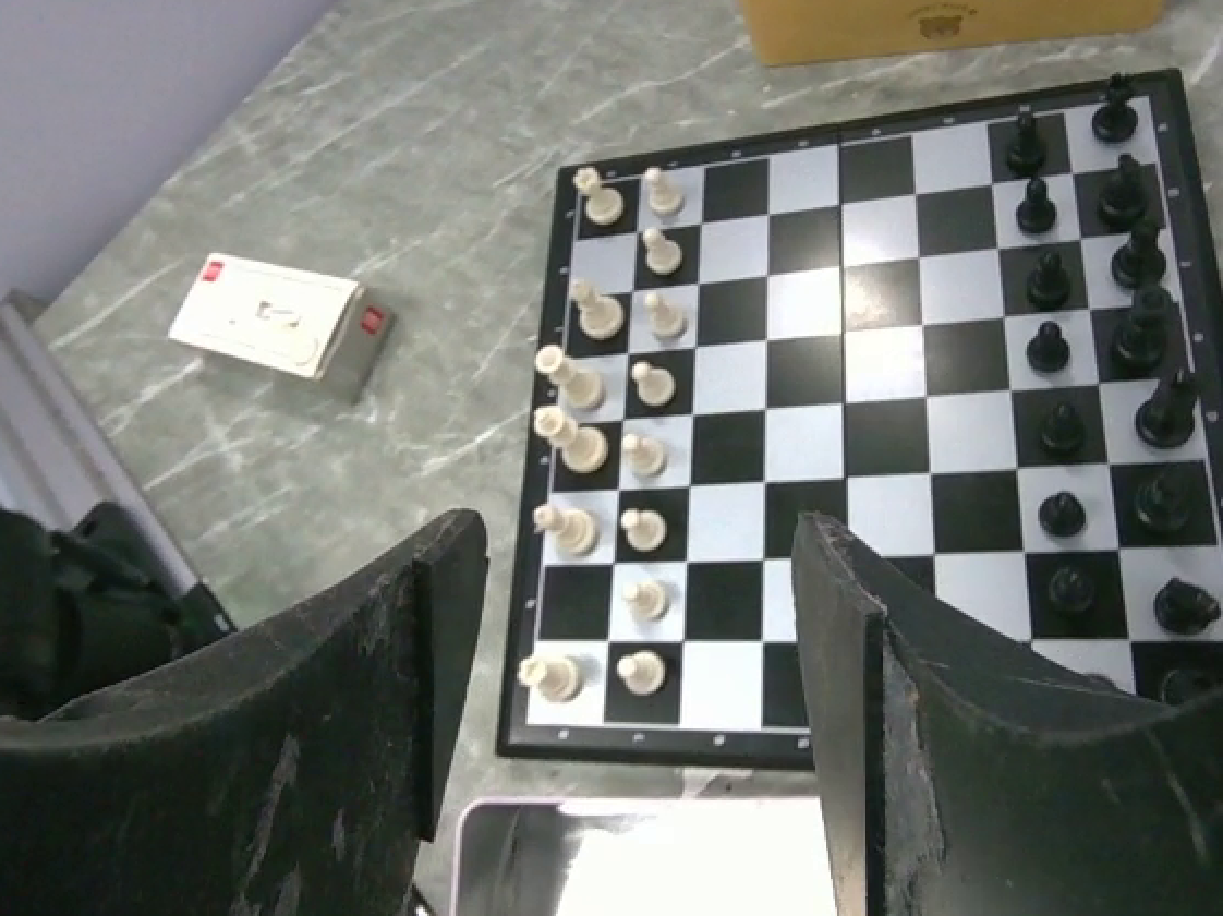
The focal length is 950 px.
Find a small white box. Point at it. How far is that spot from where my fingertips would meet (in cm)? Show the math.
Where the fingertips would meet: at (636, 540), depth ≈ 14.9 cm
Small white box: at (280, 317), depth ≈ 47.7 cm
Ahead = object depth - fingertip depth = 47.7 - 14.9 = 32.8 cm
Right of the fingertips ≈ -19.3 cm
Down from the fingertips ≈ -7.1 cm
Distance = √(ahead² + right² + down²) = √(32.8² + (-19.3)² + (-7.1)²) = 38.7 cm
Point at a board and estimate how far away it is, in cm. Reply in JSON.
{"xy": [864, 398], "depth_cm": 38.0}
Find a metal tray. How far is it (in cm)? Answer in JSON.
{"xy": [626, 873], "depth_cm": 35.4}
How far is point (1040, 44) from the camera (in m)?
0.433
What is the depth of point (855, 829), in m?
0.098
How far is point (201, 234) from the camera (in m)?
0.572
